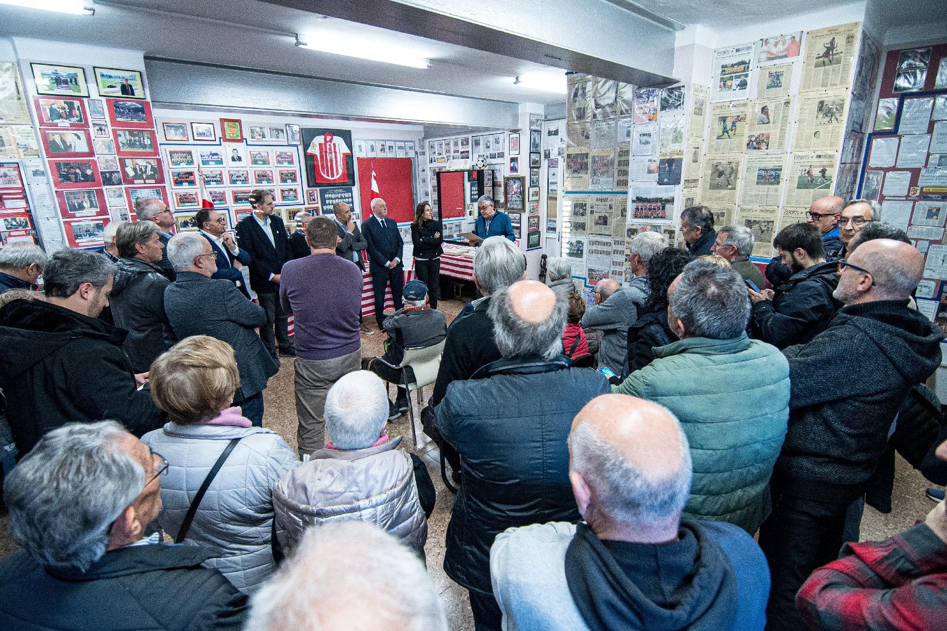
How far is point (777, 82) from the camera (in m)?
3.301
